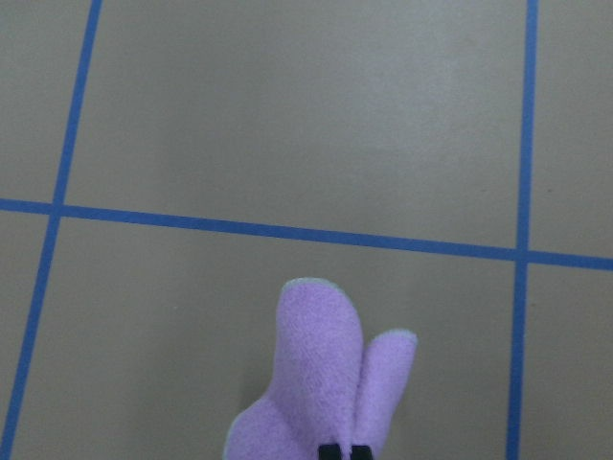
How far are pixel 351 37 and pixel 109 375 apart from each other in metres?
0.354

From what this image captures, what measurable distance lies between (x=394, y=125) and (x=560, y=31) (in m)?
0.174

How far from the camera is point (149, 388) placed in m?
0.355

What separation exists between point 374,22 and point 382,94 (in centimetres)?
6.9

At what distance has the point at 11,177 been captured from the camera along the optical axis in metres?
0.386

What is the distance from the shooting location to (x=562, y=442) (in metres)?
0.338

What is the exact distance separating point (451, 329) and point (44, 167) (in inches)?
14.63

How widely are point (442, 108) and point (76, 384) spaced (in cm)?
38.2

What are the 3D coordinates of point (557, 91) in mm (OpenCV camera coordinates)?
(217, -119, 383)

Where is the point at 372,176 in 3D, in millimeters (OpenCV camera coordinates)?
(55, -44, 376)

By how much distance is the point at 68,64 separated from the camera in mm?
401

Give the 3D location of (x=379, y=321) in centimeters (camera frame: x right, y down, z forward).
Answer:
(5.8, 7.5, 35.7)

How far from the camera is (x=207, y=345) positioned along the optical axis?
0.359 meters

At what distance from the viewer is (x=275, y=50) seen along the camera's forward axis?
39.7 centimetres

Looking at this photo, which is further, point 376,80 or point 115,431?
point 376,80

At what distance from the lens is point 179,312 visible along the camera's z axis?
1.193ft

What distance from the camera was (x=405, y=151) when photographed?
0.379m

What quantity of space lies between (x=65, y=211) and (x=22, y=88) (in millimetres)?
124

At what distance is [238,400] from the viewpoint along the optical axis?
13.82 inches
